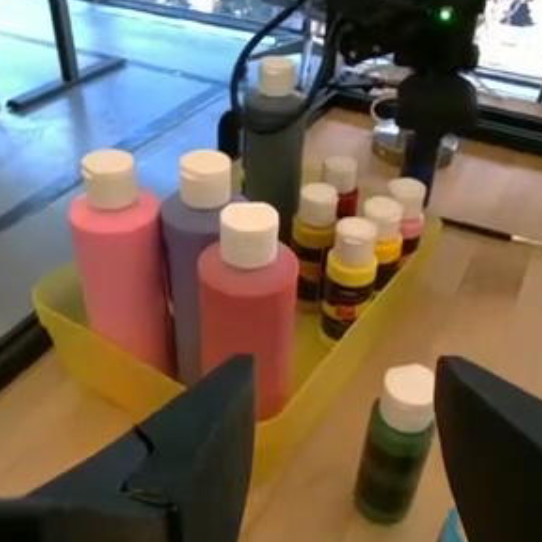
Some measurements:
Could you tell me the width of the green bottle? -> about 0.032m
